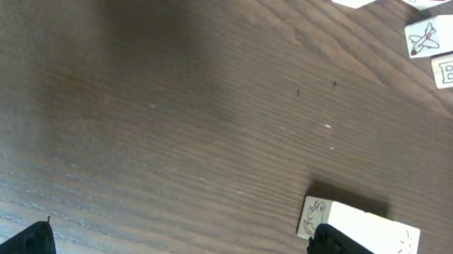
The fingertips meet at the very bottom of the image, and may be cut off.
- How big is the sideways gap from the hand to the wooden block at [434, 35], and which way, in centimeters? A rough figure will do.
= right by 21
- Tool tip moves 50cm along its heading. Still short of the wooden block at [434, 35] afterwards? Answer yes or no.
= No
